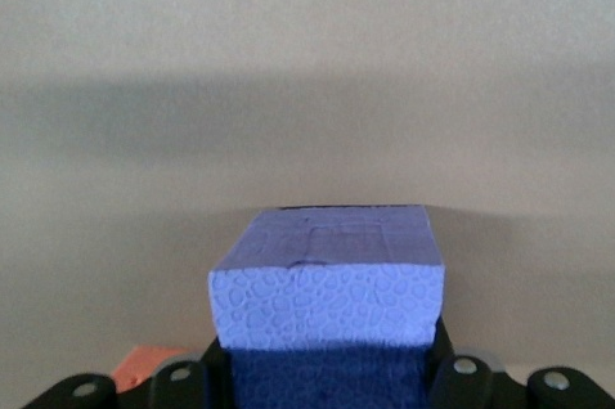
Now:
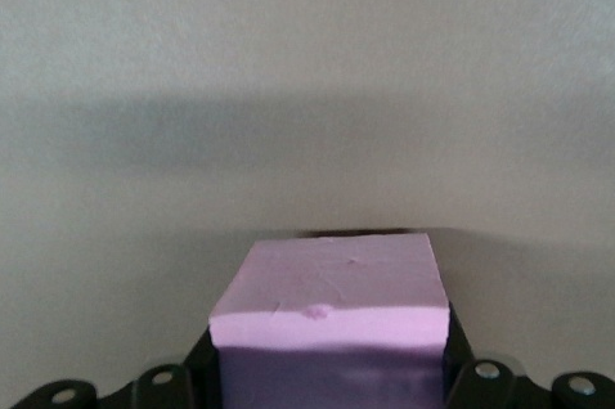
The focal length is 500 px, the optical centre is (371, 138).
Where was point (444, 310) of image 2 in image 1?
moved
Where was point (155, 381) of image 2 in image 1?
on the gripper
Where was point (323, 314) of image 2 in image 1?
moved
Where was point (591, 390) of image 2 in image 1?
on the gripper
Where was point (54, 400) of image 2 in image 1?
on the gripper
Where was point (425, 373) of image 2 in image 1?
moved
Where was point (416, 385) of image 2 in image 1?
moved
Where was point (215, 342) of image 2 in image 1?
on the gripper
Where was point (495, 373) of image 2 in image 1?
on the gripper
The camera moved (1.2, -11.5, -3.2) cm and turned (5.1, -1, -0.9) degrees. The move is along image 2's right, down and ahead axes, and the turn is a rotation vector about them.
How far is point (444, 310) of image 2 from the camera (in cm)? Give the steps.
Match in image 1: it moved, so can't triangulate
Depth by eye ≈ 12.0 cm
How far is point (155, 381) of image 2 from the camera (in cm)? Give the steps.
Match in image 1: it moves with the camera, so can't triangulate
Depth by eye ≈ 11.0 cm
